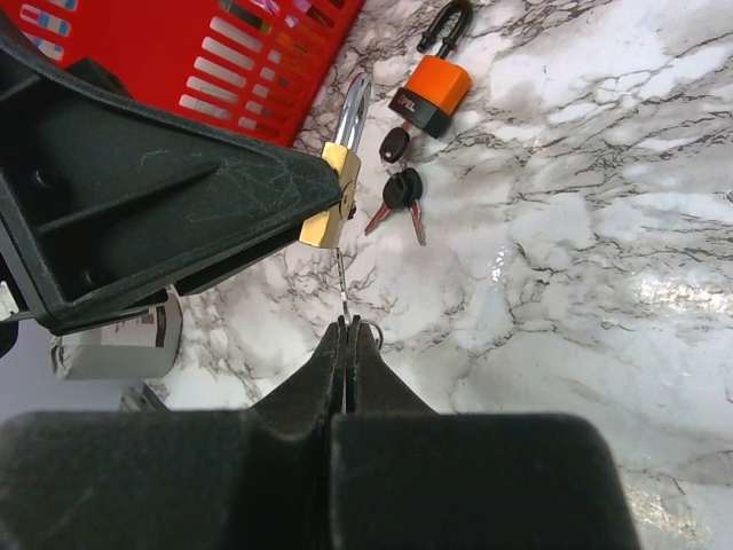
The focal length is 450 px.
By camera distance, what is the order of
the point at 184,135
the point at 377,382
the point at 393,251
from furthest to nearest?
1. the point at 393,251
2. the point at 184,135
3. the point at 377,382

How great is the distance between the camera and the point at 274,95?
380 millimetres

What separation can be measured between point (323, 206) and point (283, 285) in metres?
0.276

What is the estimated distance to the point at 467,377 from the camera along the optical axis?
250 millimetres

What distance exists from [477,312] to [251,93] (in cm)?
25.5

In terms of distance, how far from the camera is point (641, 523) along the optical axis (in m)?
0.181

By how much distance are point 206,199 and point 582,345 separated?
175 millimetres

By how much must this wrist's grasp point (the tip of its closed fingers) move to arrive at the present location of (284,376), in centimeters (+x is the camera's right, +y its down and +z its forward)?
(-6.5, 6.3, 22.5)

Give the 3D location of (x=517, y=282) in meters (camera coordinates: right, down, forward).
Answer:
(0.078, 0.003, 0.238)

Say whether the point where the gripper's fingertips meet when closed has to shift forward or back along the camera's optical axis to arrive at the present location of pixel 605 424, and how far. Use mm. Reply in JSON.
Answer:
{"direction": "forward", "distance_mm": 47}

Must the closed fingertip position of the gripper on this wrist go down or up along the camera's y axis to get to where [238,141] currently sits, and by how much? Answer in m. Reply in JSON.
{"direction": "up", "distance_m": 0.058}

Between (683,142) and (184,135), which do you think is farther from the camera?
(683,142)

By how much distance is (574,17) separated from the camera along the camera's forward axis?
0.779 ft

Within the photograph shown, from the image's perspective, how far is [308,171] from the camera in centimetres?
12.8

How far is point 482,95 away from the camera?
273 mm

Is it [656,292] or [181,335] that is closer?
[656,292]

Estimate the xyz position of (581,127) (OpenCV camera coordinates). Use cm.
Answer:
(10.7, -7.6, 22.6)

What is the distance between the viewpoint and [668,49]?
0.663 feet

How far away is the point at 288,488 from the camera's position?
4.9 centimetres

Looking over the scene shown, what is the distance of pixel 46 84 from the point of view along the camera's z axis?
120 millimetres

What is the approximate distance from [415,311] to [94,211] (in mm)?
198

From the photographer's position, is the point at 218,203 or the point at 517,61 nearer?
the point at 218,203

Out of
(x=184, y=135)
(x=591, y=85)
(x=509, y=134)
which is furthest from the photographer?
(x=509, y=134)

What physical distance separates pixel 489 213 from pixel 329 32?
225 millimetres

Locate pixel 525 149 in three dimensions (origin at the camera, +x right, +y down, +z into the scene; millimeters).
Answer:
(86, -70, 246)

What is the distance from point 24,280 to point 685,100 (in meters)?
0.252

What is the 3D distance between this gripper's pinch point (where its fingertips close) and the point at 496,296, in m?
0.122
